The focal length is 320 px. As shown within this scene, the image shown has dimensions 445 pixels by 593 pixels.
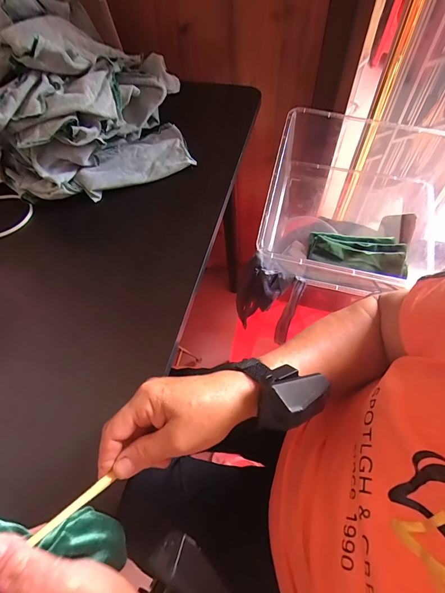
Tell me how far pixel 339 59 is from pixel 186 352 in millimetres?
838

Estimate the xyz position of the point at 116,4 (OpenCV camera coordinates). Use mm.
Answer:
(-182, -498, 554)

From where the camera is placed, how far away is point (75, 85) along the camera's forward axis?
416 millimetres

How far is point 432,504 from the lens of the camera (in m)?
0.187

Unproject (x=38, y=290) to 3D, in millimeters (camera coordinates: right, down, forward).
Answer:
(-313, -10, 551)

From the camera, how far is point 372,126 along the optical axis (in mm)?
581

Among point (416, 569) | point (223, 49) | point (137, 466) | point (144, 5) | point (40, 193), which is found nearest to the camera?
point (416, 569)

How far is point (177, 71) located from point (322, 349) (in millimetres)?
580

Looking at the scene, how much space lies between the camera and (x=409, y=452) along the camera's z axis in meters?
0.212

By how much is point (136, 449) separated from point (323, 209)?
27.80 inches

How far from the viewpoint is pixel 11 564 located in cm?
19.0

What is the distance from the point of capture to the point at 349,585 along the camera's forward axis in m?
0.215

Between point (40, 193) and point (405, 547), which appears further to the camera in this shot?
point (40, 193)

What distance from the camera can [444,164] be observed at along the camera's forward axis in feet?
2.809

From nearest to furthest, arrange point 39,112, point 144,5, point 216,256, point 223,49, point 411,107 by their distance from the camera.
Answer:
point 39,112 < point 144,5 < point 223,49 < point 411,107 < point 216,256

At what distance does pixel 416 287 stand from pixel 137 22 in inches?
24.66

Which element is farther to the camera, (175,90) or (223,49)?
(223,49)

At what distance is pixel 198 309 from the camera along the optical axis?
3.914 feet

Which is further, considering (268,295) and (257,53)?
(257,53)

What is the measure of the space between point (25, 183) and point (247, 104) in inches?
15.98

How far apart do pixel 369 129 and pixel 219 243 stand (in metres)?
0.594

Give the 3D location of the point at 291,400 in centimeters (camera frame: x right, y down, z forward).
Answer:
(5.1, 7.7, 24.0)

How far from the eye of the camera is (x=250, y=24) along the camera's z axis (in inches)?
22.66
